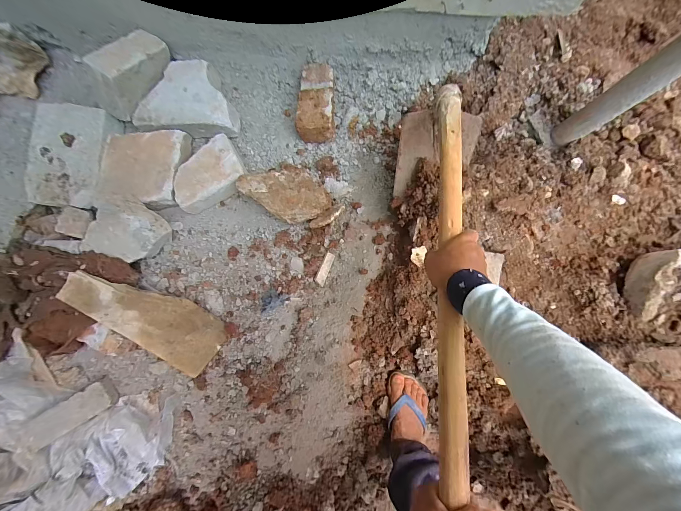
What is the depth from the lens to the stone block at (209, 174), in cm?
80.9
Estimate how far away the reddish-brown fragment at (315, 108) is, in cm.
82.4
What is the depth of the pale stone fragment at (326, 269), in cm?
80.3
